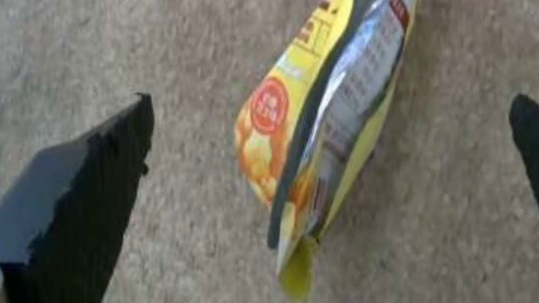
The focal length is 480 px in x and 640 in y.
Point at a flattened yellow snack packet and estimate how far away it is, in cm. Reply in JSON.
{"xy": [329, 132], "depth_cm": 14.9}
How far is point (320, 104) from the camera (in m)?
0.141
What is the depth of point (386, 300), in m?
0.174
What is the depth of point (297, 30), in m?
0.208
